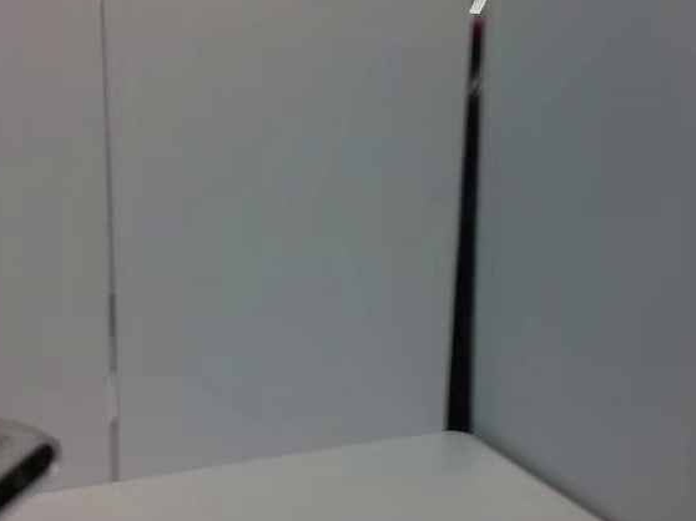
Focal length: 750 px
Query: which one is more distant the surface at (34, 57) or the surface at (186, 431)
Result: the surface at (186, 431)
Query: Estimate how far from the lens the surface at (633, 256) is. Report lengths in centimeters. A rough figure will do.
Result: 68 centimetres
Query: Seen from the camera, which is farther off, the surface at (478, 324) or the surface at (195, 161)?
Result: the surface at (478, 324)
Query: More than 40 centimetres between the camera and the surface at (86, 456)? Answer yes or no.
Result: yes
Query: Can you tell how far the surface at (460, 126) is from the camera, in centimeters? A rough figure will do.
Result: 91 centimetres
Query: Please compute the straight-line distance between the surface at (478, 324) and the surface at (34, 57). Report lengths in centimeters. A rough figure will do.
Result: 57 centimetres
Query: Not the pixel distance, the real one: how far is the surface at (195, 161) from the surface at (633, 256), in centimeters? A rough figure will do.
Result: 44 centimetres
